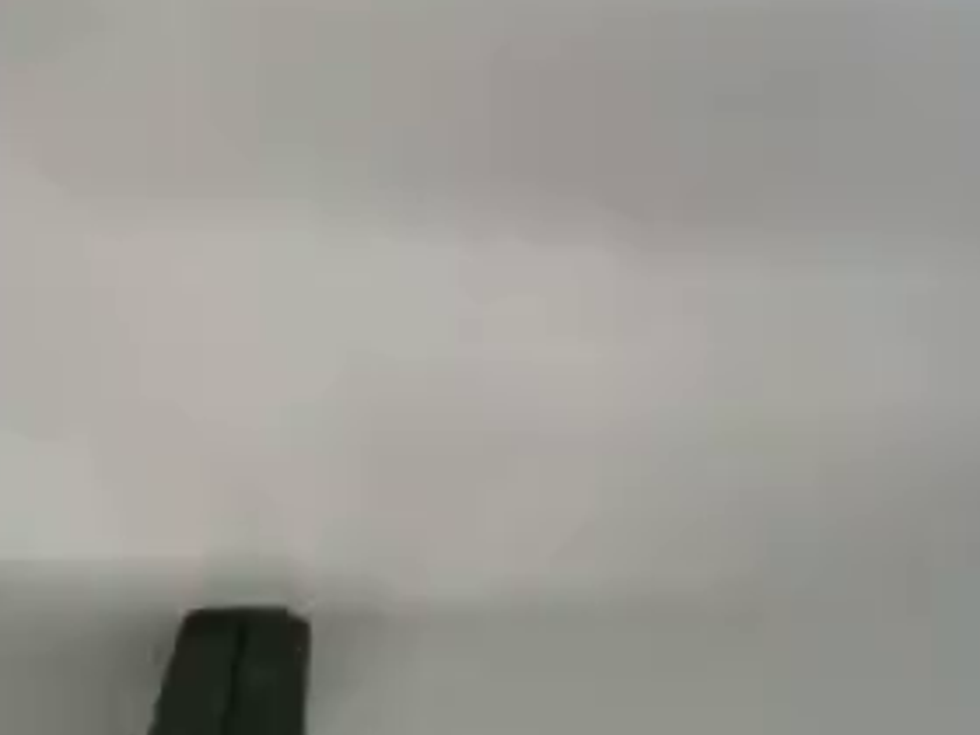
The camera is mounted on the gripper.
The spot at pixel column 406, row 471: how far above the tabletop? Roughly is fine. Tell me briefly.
Its height is 0 millimetres.
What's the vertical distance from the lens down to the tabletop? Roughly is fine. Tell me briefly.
It's 133 millimetres up.
